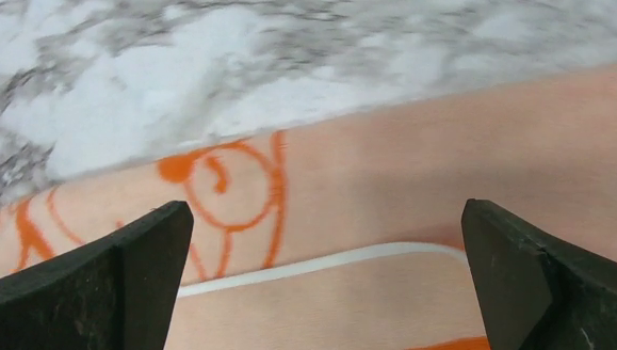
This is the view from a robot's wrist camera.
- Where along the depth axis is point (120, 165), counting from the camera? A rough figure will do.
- 31 cm or so.
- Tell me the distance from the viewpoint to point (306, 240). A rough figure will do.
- Around 25 cm.
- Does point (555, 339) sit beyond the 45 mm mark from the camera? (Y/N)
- Y.
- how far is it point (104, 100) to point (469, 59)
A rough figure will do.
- roughly 23 cm
